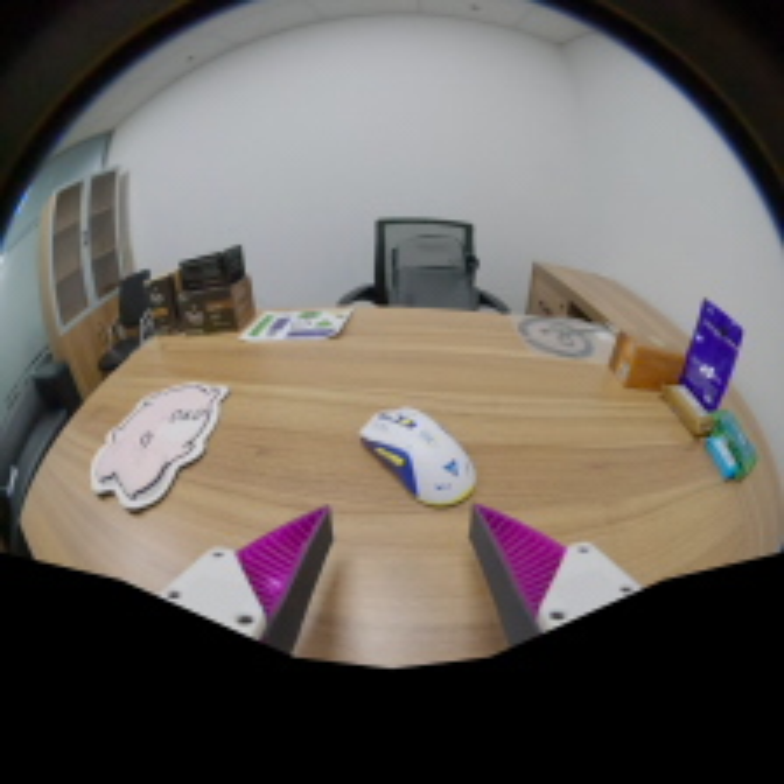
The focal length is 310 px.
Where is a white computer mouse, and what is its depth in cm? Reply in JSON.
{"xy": [418, 453], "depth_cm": 25.5}
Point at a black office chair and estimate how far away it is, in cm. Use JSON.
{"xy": [428, 260], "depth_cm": 110.7}
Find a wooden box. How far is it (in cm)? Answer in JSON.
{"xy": [649, 358], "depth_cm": 35.5}
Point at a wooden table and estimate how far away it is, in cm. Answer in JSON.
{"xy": [334, 386], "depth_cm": 39.4}
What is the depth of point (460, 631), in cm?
15.4
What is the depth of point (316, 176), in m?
1.324
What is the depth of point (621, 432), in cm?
30.6
